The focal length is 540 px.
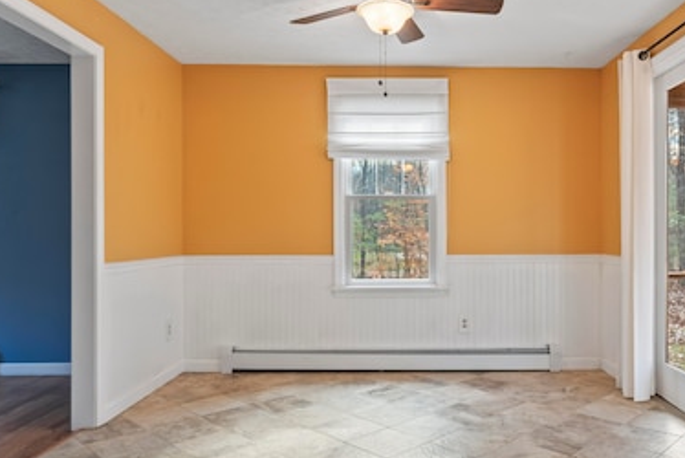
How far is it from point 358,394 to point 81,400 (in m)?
1.64

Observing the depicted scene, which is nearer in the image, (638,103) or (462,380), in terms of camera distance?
(638,103)

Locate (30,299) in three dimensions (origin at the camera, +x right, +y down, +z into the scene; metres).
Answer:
(-2.40, 0.56, 4.57)

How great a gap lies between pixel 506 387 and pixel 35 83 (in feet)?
14.0

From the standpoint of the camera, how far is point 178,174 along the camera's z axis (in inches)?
176

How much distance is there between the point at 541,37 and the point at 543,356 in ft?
7.74

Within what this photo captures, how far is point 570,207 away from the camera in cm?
415

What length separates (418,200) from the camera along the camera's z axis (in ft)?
14.3

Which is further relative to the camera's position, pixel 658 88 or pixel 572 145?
pixel 572 145

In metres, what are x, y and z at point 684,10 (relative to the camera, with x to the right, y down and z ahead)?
(1.98, -1.27, 2.92)

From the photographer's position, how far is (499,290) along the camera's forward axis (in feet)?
13.7

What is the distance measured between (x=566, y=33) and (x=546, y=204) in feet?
4.32

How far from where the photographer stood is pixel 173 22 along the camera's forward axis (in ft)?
12.0

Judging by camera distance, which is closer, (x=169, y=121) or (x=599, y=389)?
(x=599, y=389)

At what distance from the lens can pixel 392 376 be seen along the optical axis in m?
4.09

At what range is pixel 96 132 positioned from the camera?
131 inches

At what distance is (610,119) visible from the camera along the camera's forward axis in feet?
12.9

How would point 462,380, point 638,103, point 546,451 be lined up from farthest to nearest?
1. point 462,380
2. point 638,103
3. point 546,451

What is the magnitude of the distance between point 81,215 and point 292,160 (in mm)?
1622

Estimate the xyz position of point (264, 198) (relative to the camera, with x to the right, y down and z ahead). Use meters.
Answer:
(-0.59, -0.23, 4.45)

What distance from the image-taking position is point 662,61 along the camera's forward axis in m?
3.13

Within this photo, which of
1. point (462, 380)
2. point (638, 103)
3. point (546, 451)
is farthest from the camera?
point (462, 380)

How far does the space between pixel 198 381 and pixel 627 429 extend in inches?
117
